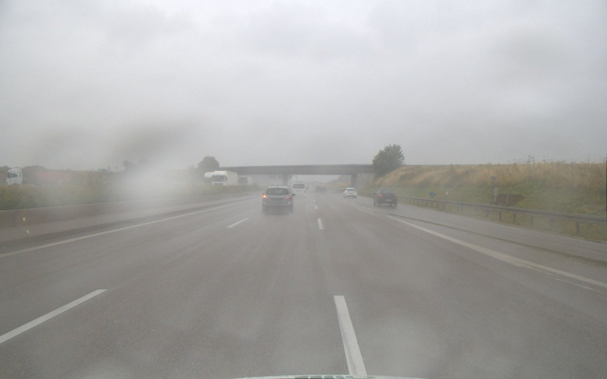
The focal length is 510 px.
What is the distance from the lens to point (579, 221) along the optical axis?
24996mm

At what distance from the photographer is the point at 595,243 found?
1588cm

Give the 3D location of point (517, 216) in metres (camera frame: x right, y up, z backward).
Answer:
(11.27, -1.55, -27.51)

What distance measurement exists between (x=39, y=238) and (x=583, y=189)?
27.3 metres

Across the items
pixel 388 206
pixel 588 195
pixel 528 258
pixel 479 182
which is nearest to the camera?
pixel 528 258

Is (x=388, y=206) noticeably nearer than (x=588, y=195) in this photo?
No

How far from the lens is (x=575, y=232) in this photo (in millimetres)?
20113

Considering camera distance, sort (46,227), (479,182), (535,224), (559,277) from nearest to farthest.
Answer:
(559,277) < (46,227) < (535,224) < (479,182)

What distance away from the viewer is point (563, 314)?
248 inches

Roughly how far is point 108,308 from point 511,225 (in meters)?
20.3

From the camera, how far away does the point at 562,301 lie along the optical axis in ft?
22.7

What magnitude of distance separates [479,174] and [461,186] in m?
2.23

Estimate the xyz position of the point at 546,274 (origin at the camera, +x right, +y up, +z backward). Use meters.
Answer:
(4.30, -1.52, -9.23)

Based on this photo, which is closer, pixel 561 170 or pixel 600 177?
pixel 600 177

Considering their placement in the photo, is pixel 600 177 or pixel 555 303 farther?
pixel 600 177

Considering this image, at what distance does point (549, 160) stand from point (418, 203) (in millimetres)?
12961

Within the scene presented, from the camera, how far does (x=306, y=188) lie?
61.6m

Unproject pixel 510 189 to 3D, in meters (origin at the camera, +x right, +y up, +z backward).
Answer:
(15.02, -0.23, -38.04)

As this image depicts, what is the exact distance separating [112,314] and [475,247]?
9772 mm

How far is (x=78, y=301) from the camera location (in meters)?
6.80

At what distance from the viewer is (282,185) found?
89.1 feet

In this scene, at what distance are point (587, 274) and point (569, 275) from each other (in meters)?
0.74

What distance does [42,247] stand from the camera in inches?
505
